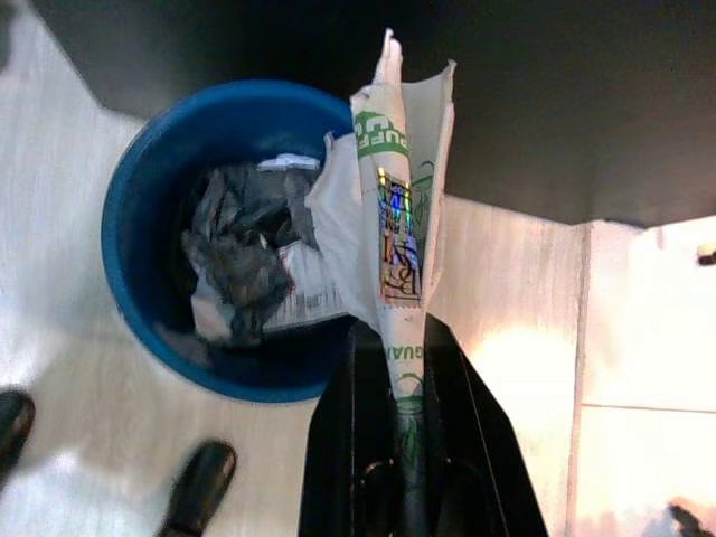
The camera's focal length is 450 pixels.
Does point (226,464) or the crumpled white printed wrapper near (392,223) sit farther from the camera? Point (226,464).
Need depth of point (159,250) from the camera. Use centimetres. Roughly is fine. About 48 centimetres.
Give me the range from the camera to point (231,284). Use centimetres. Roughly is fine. About 48 centimetres.
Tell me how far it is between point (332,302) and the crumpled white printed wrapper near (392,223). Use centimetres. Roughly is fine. About 40 centimetres.
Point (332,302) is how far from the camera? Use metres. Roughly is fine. About 0.48 metres.
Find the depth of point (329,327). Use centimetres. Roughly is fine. About 50 centimetres.
